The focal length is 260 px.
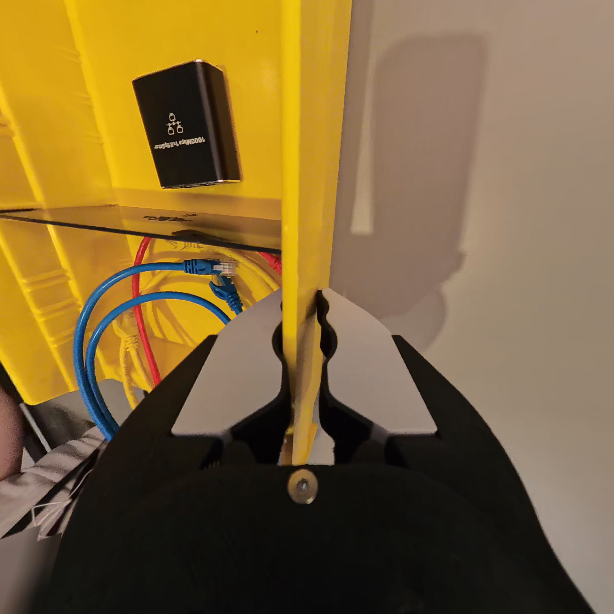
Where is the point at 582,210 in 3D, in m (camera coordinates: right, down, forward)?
(0.133, -0.046, 0.124)

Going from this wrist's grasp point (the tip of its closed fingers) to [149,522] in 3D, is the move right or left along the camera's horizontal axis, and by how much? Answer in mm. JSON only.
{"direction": "left", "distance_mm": 26}

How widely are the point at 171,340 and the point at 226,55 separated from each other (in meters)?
0.21

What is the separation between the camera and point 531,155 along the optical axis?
0.401ft

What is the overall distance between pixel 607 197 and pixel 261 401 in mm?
177

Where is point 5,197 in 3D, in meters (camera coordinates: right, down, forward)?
(-0.167, -0.061, 0.143)

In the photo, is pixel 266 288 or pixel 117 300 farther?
pixel 117 300

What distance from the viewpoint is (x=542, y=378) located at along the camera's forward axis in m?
0.16

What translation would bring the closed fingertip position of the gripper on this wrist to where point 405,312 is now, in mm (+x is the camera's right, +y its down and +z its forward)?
(68, 11, 29)

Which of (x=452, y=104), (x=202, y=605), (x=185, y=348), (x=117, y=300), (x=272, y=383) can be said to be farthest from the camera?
(x=185, y=348)

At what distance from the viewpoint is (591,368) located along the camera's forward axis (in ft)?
0.49

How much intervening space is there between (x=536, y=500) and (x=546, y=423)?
7.7 cm

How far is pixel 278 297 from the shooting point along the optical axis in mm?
117

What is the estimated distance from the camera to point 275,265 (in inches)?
6.60

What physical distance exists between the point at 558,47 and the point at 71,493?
0.67 meters

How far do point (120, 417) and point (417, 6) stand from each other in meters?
0.50

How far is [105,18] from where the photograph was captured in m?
0.15

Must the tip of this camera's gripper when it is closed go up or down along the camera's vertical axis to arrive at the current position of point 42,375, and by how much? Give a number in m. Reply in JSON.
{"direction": "down", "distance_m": 0.053}

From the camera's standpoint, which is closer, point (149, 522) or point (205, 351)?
point (149, 522)

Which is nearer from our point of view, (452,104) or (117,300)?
(452,104)

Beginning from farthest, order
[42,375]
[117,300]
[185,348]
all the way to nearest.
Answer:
1. [185,348]
2. [117,300]
3. [42,375]

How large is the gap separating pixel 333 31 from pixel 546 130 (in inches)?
4.12

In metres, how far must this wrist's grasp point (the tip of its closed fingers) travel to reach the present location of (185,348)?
0.15

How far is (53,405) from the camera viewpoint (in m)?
0.46

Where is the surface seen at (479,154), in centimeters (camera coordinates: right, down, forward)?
(8.6, -7.6, 12.8)

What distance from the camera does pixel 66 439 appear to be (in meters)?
0.57

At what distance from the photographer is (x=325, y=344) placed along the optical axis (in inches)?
4.00
